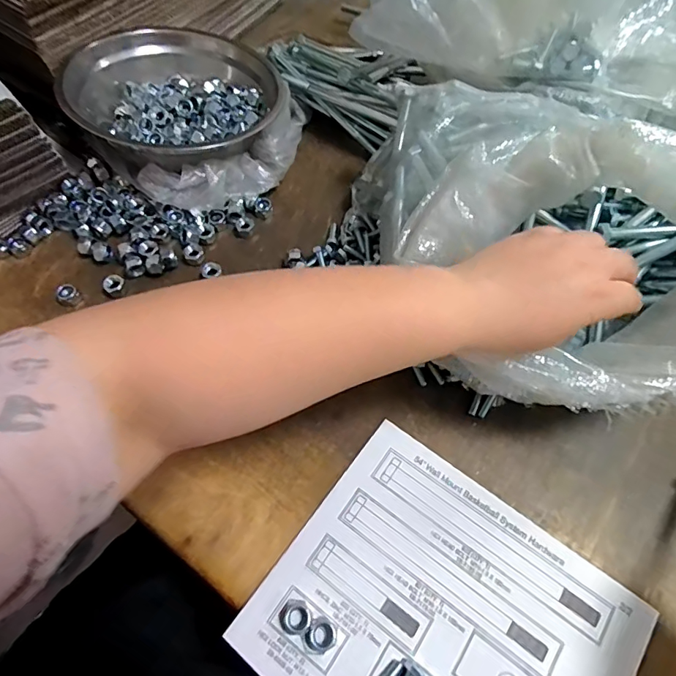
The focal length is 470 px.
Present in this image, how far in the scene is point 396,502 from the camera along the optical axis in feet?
1.147

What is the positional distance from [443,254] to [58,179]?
39.5cm

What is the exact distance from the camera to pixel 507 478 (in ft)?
1.180

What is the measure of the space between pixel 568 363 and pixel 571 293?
0.064 meters

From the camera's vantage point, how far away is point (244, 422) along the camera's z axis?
0.240m

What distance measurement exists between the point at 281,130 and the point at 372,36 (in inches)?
5.01

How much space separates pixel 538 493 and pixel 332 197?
348 mm

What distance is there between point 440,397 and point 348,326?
0.174m

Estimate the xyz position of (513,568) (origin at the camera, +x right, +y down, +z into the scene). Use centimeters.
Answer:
(12.3, 16.3, 32.8)

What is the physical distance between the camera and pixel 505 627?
1.021 ft

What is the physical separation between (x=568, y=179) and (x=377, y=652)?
323 mm

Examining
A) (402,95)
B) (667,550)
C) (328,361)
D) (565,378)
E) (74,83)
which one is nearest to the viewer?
(328,361)

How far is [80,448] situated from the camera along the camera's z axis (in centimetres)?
17.5

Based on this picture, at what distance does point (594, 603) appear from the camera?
318 mm

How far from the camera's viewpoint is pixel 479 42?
0.410 m

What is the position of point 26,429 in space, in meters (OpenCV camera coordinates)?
(-0.106, 0.031, 0.159)

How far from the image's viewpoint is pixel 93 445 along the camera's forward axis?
181mm

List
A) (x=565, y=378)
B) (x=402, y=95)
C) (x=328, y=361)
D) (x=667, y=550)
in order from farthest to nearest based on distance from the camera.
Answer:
1. (x=402, y=95)
2. (x=667, y=550)
3. (x=565, y=378)
4. (x=328, y=361)

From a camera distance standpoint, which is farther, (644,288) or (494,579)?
(644,288)

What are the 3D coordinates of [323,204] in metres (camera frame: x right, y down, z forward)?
(-0.015, -0.144, 0.503)

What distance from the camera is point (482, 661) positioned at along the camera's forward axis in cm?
30.2

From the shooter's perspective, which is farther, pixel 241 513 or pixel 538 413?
pixel 538 413

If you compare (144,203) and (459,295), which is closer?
(459,295)
